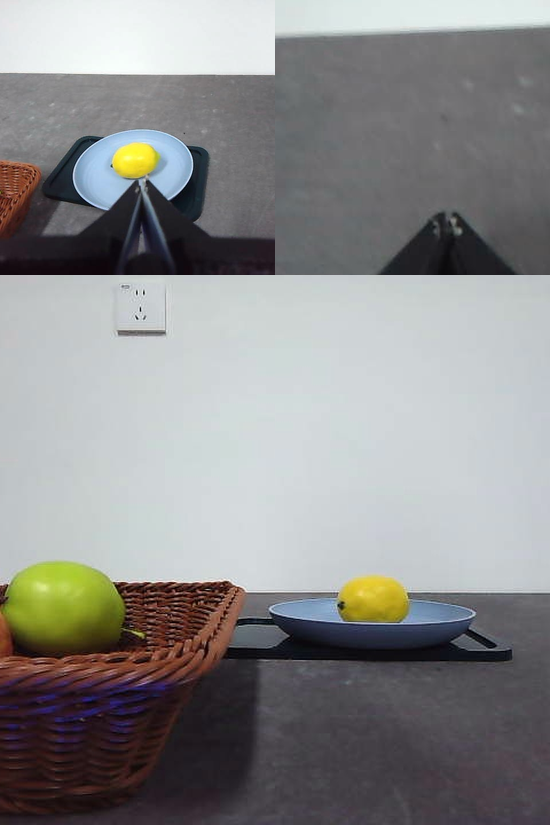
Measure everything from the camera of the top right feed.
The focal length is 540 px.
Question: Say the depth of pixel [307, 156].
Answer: The camera is 50.3 cm from pixel [307, 156].

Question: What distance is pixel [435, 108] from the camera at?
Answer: 57.0 cm, roughly.

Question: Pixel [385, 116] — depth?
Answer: About 56.4 cm.

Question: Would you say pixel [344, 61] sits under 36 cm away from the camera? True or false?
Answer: False

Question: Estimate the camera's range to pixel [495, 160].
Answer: I'd estimate 47.5 cm.

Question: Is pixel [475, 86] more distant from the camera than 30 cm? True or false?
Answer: True

